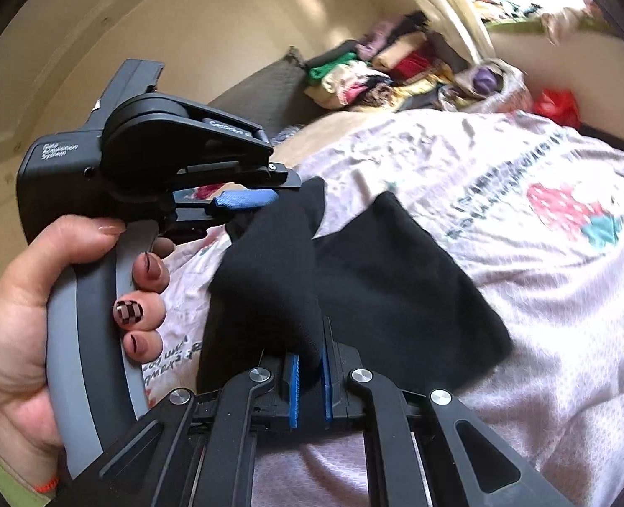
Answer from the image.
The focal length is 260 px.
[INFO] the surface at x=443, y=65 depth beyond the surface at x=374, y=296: 95.8 centimetres
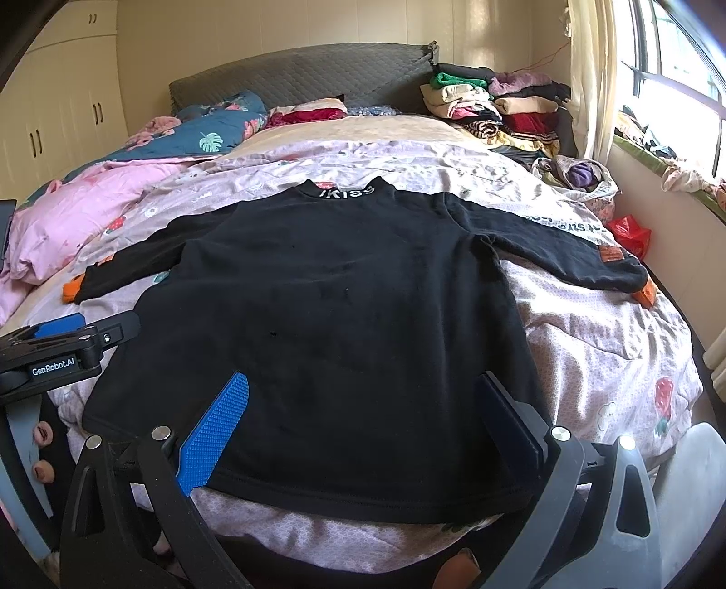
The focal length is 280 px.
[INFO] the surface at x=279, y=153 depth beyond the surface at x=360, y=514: 51.8 centimetres
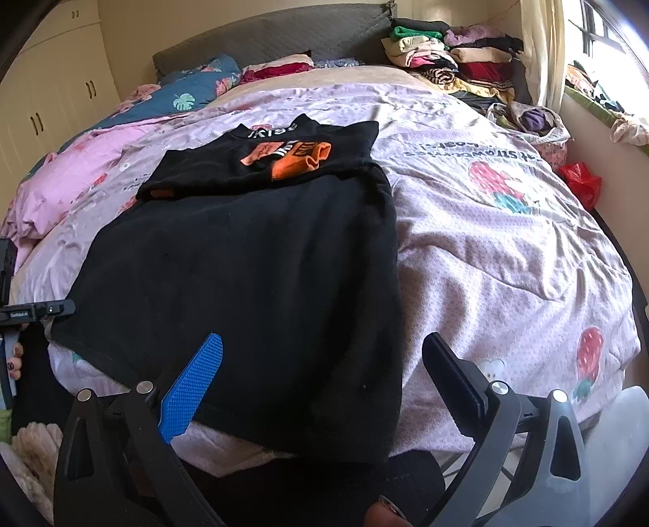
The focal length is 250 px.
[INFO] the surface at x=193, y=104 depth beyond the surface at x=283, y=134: 49.4 centimetres
